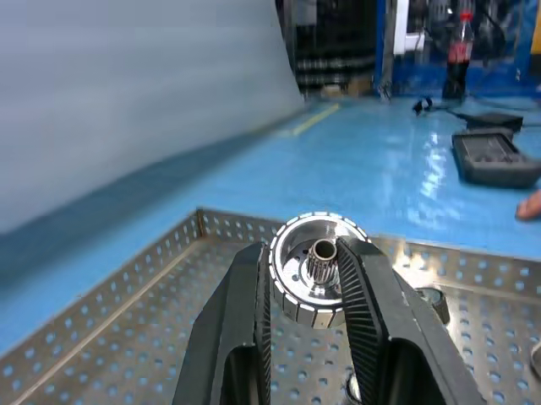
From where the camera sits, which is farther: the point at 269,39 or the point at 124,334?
the point at 269,39

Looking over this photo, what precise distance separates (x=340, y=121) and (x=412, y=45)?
37.9 centimetres

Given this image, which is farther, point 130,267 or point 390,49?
point 390,49

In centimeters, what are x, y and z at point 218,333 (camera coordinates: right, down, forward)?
(-1.0, 2.5, 6.5)

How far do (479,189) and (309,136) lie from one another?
406 millimetres

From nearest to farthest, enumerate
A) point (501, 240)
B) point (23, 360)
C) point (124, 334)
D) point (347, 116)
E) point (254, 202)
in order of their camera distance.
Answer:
1. point (23, 360)
2. point (124, 334)
3. point (501, 240)
4. point (254, 202)
5. point (347, 116)

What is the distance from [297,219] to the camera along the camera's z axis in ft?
0.371

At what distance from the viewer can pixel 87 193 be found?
22.34 inches

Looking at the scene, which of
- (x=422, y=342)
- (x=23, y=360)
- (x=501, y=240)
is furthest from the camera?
(x=501, y=240)

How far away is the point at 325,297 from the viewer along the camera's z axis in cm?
10.1

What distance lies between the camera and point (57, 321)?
251 millimetres

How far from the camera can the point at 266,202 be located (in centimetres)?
47.4

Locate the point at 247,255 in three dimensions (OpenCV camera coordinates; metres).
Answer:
(-0.006, 0.013, 0.087)

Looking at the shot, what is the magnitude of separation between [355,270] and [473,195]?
44.7 cm

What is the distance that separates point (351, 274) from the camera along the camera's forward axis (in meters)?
0.083

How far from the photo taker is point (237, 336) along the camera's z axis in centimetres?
6.3

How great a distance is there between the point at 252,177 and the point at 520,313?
40.7 centimetres

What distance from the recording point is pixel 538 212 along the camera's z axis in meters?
0.374

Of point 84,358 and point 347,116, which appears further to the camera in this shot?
point 347,116

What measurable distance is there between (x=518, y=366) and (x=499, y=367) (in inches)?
0.57

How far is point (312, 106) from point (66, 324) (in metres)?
0.973

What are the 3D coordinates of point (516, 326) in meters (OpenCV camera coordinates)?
(0.189, 0.093, 0.253)

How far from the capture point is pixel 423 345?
60 mm
